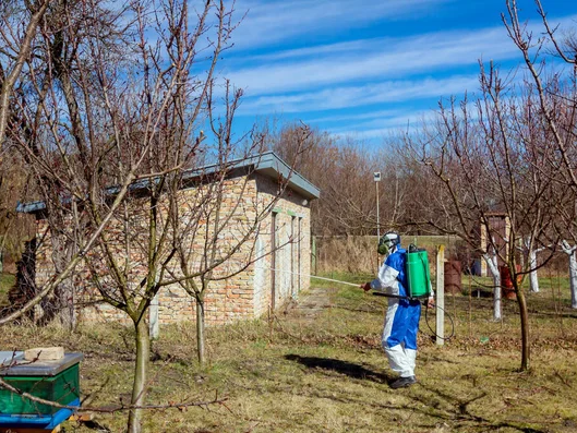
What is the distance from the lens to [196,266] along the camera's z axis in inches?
456

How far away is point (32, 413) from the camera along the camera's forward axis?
470cm

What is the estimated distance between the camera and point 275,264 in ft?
46.5

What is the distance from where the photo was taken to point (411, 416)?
21.4ft

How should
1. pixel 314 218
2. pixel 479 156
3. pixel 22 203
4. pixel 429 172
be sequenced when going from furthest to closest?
pixel 314 218, pixel 429 172, pixel 22 203, pixel 479 156

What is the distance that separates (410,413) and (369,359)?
2614 millimetres

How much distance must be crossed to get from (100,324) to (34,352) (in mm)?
7227

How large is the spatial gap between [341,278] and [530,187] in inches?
465

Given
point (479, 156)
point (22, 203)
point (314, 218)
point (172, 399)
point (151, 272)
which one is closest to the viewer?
point (151, 272)

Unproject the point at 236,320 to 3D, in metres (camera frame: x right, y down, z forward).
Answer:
(-0.99, 1.95, 11.87)

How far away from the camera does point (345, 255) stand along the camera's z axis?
26.1 meters

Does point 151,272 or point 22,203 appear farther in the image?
point 22,203

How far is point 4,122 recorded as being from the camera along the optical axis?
2.48 meters

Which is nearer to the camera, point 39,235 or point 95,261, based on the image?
point 95,261

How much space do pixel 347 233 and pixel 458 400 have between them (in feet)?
72.2

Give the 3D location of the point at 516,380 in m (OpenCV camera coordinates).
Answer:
(2.86, 2.05, 7.96)

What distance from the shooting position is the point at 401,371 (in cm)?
762

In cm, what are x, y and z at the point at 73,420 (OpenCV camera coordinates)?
(-205, 194, 599)

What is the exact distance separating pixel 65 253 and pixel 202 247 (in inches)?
137

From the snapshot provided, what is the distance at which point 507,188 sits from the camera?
12.2 m

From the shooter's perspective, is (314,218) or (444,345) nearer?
(444,345)

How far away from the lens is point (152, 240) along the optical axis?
5012mm

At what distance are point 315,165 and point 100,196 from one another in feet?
109
